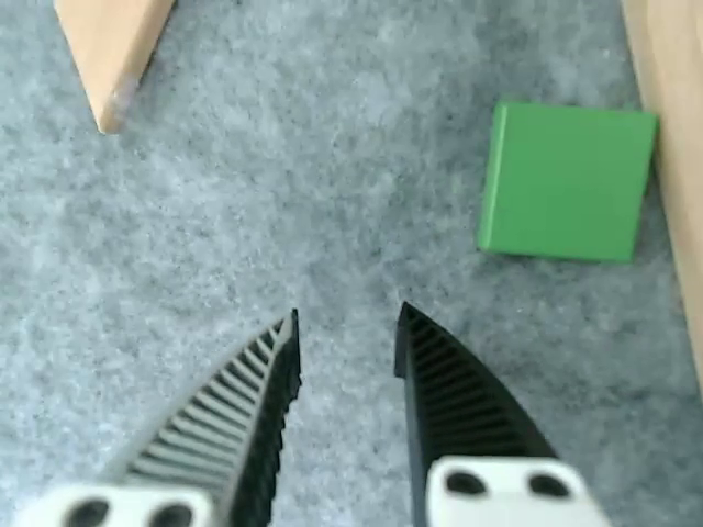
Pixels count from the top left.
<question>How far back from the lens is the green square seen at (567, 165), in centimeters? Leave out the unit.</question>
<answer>11.7</answer>
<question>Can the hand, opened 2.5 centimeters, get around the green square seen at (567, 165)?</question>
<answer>no</answer>
